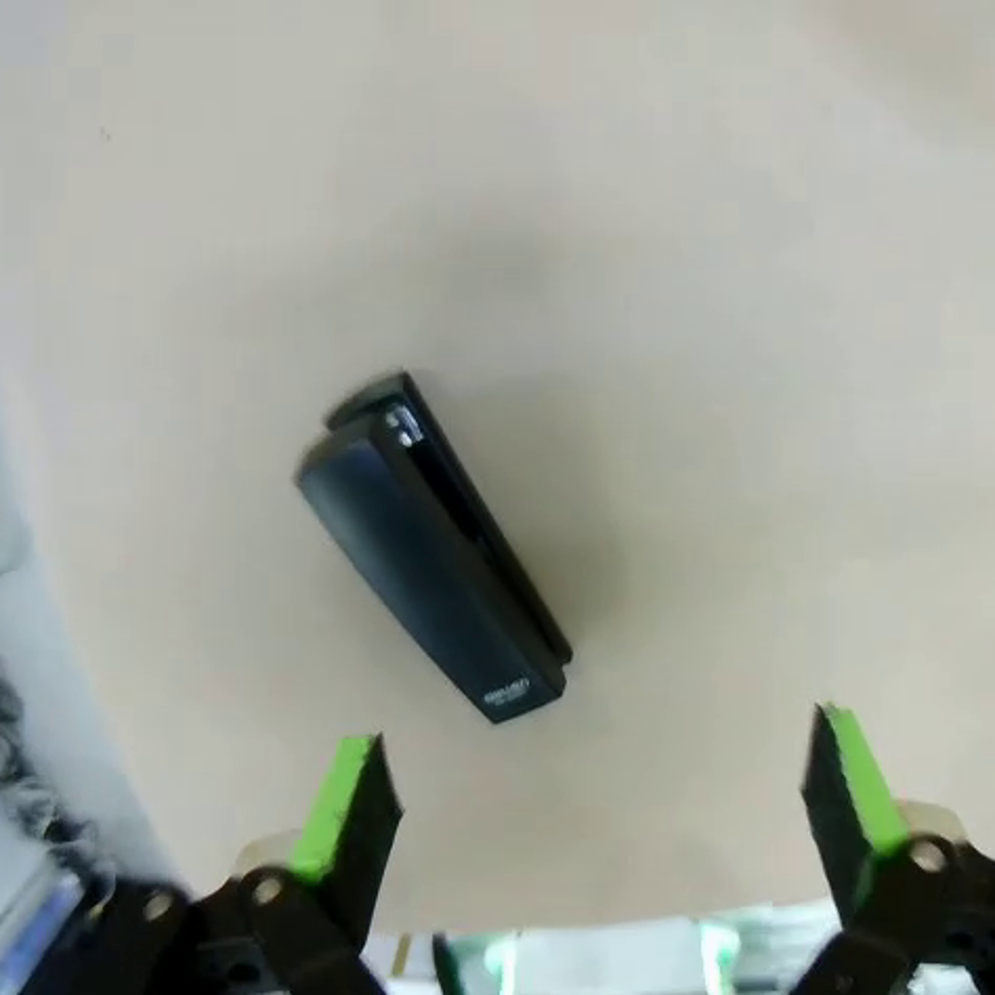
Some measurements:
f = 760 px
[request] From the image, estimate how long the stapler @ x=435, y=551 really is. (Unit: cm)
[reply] Around 12.1 cm, longest side.
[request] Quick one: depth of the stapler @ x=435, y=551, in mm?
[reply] 217 mm.
